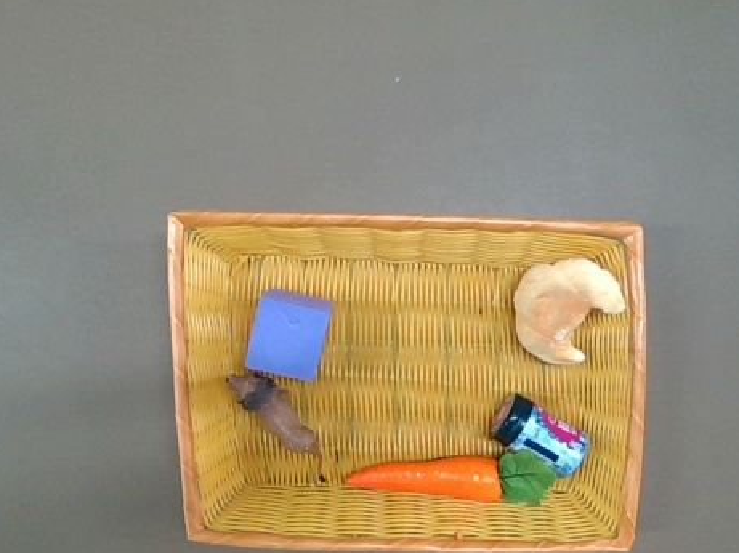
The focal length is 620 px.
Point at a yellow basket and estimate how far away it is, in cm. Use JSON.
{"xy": [422, 361], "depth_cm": 57.9}
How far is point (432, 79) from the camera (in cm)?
55.9
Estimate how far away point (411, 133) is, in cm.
56.4
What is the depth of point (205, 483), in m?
0.54
